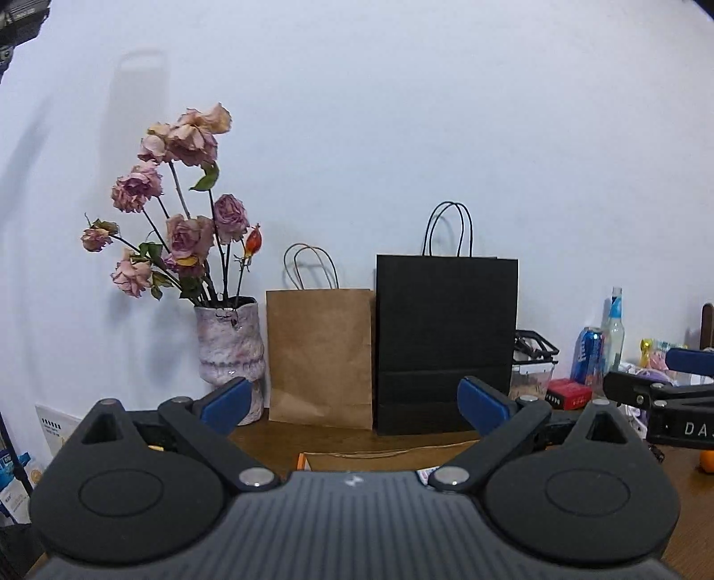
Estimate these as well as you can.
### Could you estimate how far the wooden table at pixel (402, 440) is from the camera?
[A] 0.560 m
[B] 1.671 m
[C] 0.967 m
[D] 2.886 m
[A] 0.560 m

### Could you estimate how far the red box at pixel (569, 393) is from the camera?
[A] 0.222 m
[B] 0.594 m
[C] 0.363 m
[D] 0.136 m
[B] 0.594 m

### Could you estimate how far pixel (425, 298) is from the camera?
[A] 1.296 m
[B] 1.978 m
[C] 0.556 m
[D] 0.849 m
[C] 0.556 m

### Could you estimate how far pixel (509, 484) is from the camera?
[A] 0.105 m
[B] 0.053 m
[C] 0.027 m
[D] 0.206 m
[B] 0.053 m

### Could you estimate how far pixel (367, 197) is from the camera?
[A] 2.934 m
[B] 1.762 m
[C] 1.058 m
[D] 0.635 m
[D] 0.635 m

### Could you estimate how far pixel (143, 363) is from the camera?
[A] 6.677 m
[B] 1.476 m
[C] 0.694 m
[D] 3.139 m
[C] 0.694 m

